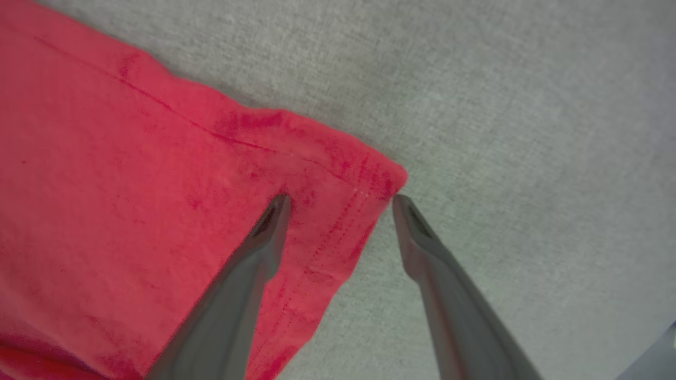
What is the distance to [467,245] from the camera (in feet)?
0.41

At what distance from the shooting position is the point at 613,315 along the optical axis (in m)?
0.15

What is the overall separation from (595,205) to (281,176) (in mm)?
154

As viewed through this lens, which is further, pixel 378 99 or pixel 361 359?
pixel 361 359

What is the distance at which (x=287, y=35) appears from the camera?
0.296 feet

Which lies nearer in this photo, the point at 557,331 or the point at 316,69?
the point at 316,69

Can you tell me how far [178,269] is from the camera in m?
0.12

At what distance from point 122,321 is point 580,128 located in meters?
0.23

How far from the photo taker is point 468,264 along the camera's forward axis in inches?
5.02

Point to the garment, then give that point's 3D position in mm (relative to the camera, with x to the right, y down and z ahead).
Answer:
(159,184), at (-71, 0, 103)

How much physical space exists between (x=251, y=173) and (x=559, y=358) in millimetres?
228

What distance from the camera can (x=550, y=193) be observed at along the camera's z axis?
0.12m

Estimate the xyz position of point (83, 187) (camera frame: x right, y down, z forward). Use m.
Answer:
(-0.103, 0.001, 0.102)

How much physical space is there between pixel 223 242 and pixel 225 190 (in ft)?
0.08

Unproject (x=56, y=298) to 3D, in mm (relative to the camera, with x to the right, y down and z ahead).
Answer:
(-134, 55, 116)

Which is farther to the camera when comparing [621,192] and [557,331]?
[557,331]

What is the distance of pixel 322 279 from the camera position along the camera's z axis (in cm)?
12.1

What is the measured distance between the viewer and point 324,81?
9.6cm
